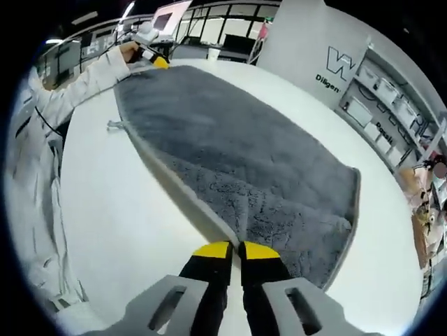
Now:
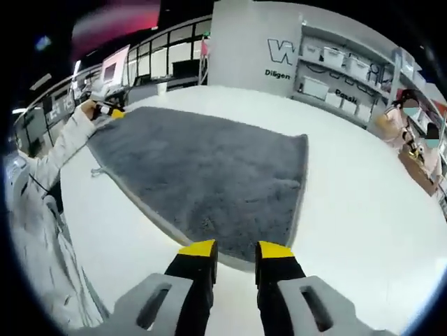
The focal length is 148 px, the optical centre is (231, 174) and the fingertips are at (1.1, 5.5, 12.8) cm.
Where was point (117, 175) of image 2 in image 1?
[141, 138]
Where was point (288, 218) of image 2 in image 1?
[333, 259]
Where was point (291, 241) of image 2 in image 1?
[329, 284]
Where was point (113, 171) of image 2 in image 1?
[137, 130]
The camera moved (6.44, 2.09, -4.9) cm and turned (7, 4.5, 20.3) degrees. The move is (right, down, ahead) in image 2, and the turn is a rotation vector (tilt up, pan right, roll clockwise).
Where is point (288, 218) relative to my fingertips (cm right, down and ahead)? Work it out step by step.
Same point in image 1: (333, 259)
Lens distortion: too large to triangulate
Estimated depth: about 17.3 cm
Right of the camera: about 7.3 cm
Down from the camera: about 5.6 cm
From the fingertips = (right, down, depth) - fingertips = (7.3, 5.6, 17.3) - (1.1, 5.5, 12.8) = (6.2, 0.1, 4.5) cm
Between the fingers? no
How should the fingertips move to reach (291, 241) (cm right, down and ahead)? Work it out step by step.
Same point in image 1: (329, 284)
Lens distortion: too large to triangulate
Estimated depth: about 15.1 cm
Right of the camera: about 7.1 cm
Down from the camera: about 7.8 cm
From the fingertips = (right, down, depth) - fingertips = (7.1, 7.8, 15.1) - (1.1, 5.5, 12.8) = (6.0, 2.3, 2.3) cm
Between the fingers? no
